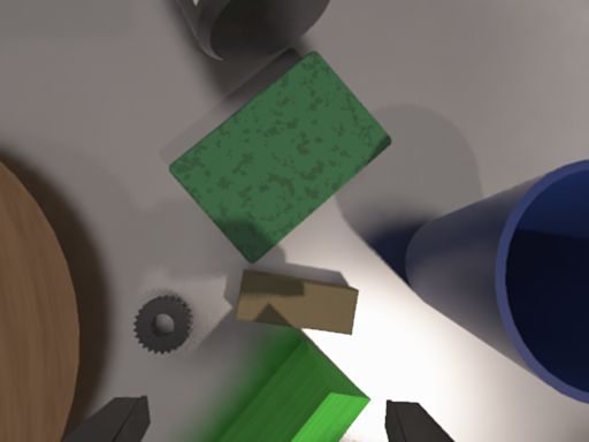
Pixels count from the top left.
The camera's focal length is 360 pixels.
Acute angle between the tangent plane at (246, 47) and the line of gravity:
0°
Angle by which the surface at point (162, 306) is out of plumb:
89°
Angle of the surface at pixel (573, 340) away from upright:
7°
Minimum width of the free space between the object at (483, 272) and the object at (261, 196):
4.1 cm
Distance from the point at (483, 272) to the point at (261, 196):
9.1 cm
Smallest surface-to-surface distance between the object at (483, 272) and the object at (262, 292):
2.8 cm
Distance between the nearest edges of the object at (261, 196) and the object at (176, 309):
3.6 cm
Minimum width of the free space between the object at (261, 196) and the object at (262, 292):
0.4 cm
